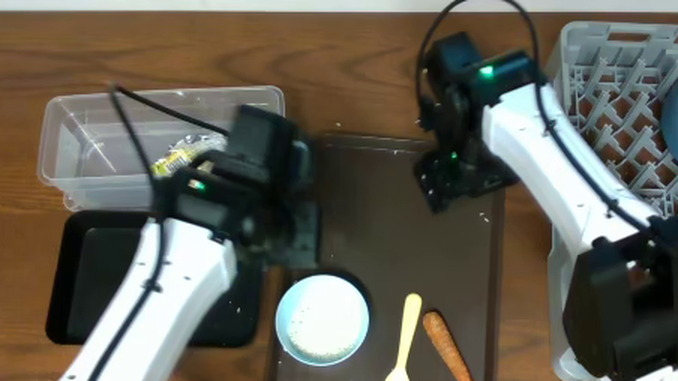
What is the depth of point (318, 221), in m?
0.69
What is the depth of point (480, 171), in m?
0.76
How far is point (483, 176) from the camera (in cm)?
77.6
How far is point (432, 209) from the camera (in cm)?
81.4
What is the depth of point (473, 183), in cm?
79.0
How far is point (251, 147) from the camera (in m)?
0.58
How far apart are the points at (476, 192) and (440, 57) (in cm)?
16.5
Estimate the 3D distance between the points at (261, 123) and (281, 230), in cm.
11.3
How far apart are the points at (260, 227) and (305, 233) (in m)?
0.14
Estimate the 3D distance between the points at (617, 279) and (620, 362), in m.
0.08
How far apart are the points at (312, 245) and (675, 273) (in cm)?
33.8
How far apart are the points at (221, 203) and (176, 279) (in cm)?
7.3
